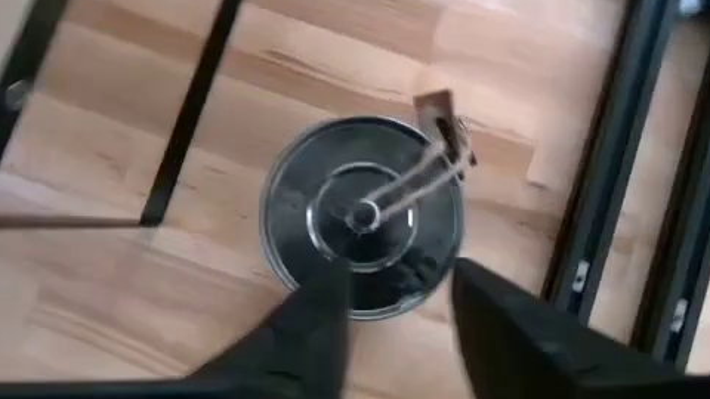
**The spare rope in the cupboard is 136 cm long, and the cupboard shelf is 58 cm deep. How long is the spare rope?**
136 cm

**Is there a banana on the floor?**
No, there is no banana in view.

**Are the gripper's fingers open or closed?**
Open

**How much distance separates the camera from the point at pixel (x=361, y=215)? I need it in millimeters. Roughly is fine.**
174

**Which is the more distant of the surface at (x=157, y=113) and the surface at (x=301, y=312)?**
surface at (x=157, y=113)

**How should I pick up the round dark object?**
Grip it gently from above

